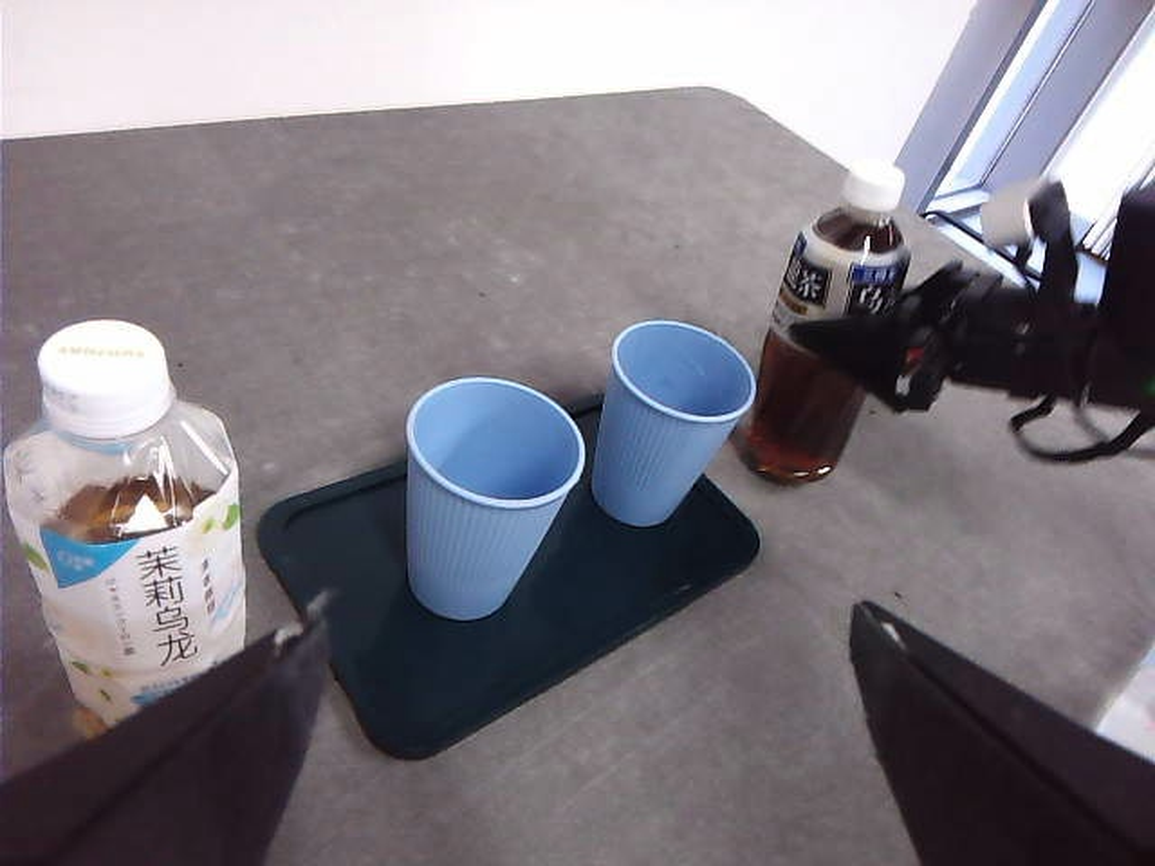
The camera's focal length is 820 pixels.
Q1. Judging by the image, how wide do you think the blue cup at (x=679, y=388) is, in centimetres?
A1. approx. 7.2 cm

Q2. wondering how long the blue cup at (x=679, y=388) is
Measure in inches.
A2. approx. 4.8 in

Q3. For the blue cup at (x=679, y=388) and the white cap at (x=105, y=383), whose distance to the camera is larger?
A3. the blue cup

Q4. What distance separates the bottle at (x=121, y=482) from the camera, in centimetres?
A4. approx. 23.1 cm

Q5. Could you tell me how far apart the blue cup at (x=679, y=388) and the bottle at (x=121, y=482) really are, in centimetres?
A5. approx. 32.8 cm

